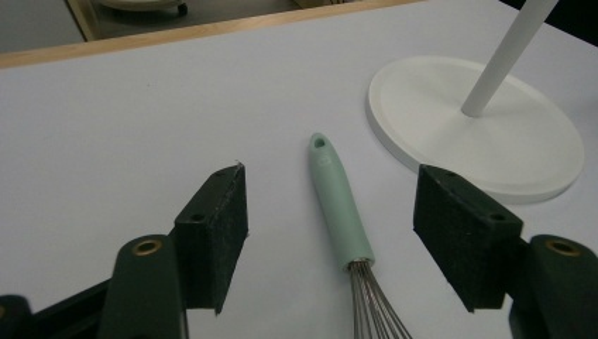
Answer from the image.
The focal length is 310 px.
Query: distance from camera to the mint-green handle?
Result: 7.2 in
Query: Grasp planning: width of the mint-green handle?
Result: 0.8 in
